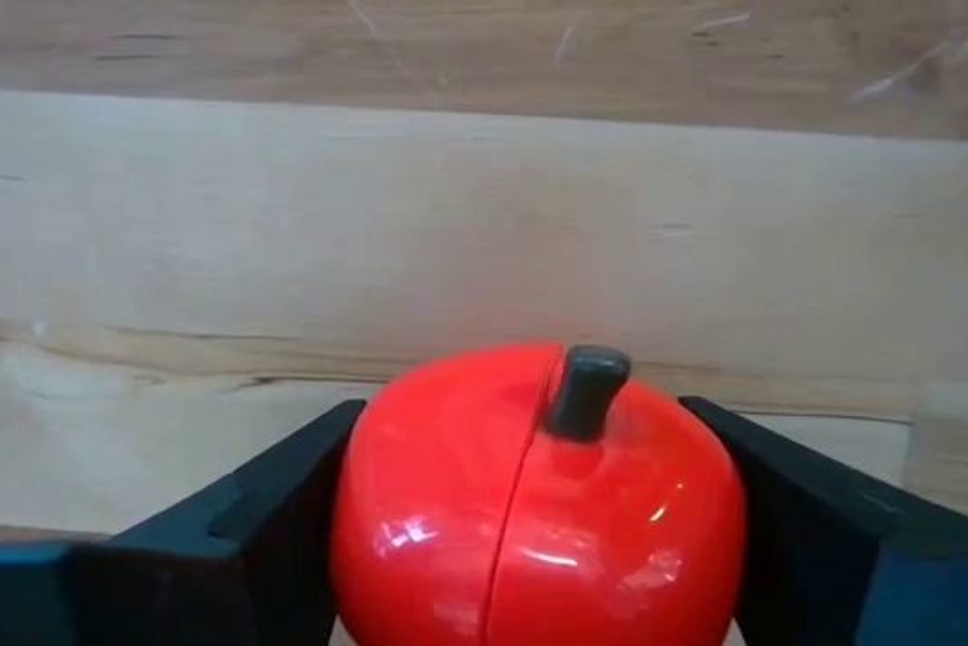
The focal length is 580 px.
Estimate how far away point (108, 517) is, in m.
0.123
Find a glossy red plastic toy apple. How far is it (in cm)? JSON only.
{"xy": [540, 508], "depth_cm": 6.8}
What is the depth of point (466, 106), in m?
0.108
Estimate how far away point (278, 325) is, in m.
0.115
